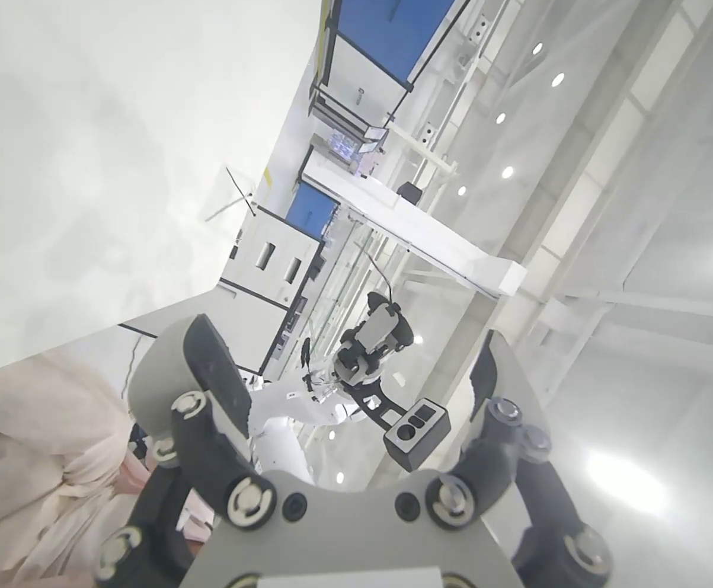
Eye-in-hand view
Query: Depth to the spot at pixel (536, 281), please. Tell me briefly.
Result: From where the picture was taken, the spot at pixel (536, 281) is about 4.07 m away.
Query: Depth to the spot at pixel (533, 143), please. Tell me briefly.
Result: From where the picture was taken, the spot at pixel (533, 143) is about 4.55 m away.
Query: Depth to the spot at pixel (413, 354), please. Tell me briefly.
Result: From where the picture was taken, the spot at pixel (413, 354) is about 5.12 m away.
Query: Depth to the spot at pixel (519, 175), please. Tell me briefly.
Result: From where the picture was taken, the spot at pixel (519, 175) is about 4.58 m away.
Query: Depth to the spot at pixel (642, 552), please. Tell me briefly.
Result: From where the picture was taken, the spot at pixel (642, 552) is about 2.40 m away.
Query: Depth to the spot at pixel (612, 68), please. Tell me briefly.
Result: From where the picture was taken, the spot at pixel (612, 68) is about 3.92 m away.
